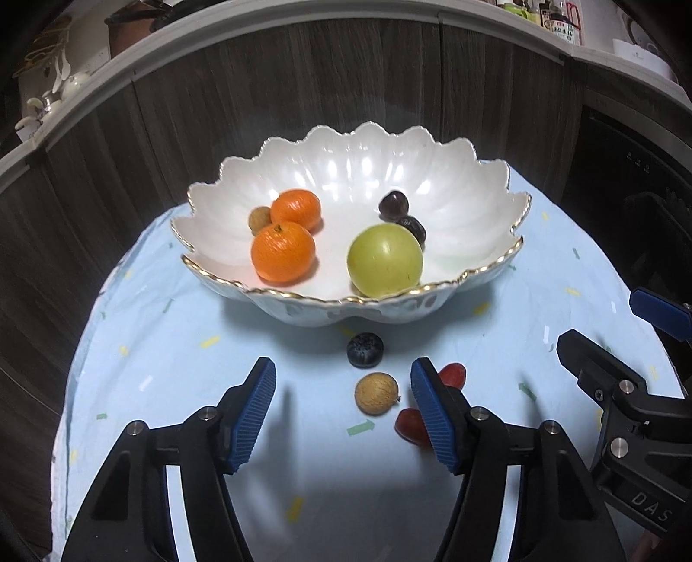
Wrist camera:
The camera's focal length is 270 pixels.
- farther from camera (the spot at pixel x=315, y=478 vs the spot at pixel x=550, y=333): the spot at pixel x=550, y=333
- Euclidean the spot at pixel x=136, y=198–the spot at pixel x=347, y=119: 494 millimeters
- farther target (the spot at pixel x=398, y=163, the spot at pixel x=347, y=119): the spot at pixel x=347, y=119
- less depth (the spot at pixel x=136, y=198 vs the spot at pixel x=276, y=427): the spot at pixel x=276, y=427
- distance camera to the spot at pixel x=344, y=522: 93 millimeters
